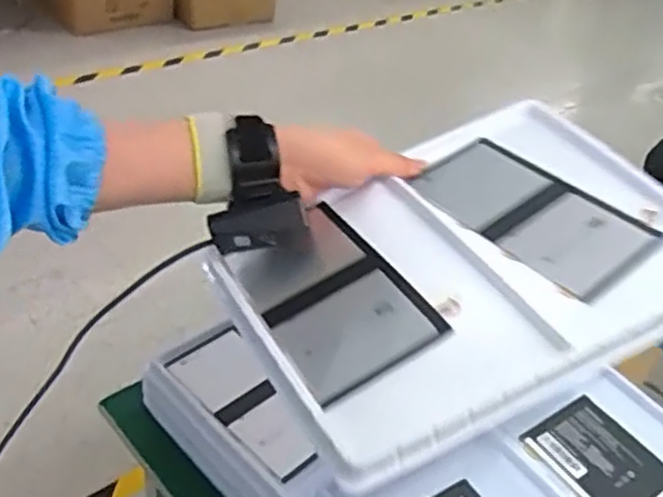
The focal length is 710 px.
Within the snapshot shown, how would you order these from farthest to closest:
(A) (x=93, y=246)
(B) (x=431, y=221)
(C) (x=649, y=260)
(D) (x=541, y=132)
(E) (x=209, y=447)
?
(A) (x=93, y=246) → (E) (x=209, y=447) → (D) (x=541, y=132) → (B) (x=431, y=221) → (C) (x=649, y=260)

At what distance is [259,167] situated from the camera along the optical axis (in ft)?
1.666

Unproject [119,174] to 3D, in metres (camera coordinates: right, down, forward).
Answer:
(-0.152, -0.053, 0.510)

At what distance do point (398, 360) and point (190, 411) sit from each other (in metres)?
0.308

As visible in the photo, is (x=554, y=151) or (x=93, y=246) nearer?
(x=554, y=151)

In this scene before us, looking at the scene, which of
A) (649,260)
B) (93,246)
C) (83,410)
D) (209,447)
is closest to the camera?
(649,260)

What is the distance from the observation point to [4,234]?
0.439 m

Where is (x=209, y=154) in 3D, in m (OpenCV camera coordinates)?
(-0.089, -0.069, 0.519)

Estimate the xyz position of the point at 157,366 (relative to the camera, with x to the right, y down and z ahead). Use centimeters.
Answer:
(-17.1, 11.6, 70.2)

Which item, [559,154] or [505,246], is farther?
[559,154]

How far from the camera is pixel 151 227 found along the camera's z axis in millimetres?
1652

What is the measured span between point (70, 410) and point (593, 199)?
1078 mm

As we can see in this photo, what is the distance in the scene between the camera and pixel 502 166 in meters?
0.581

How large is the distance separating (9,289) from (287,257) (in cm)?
129.1

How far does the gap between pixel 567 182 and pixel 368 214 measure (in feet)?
0.515

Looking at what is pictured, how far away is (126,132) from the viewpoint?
1.682ft

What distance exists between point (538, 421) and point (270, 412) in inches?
9.62

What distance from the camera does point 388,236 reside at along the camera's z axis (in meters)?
0.557

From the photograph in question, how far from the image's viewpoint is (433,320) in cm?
44.2

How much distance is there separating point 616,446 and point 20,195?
19.60 inches

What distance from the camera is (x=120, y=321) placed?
1.455m

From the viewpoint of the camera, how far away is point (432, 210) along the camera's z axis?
0.539 m

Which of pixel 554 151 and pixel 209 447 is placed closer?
pixel 554 151
